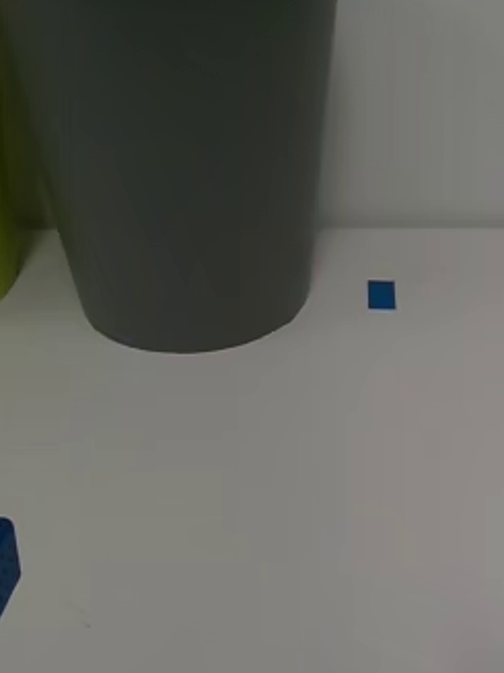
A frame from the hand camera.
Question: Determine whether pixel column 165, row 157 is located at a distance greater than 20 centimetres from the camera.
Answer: yes

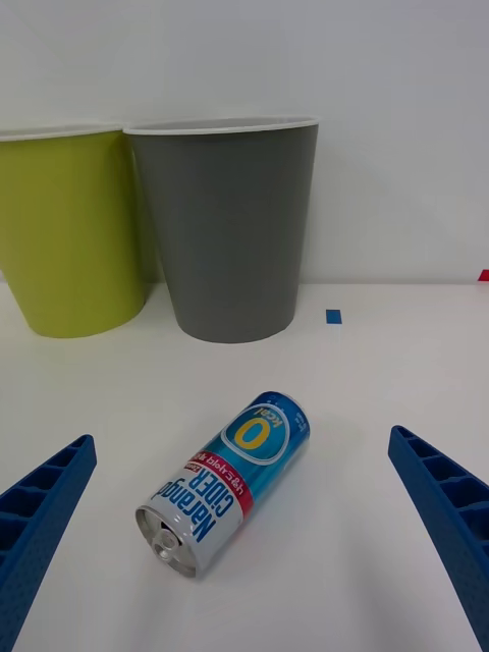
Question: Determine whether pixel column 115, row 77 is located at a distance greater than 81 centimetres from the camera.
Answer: no

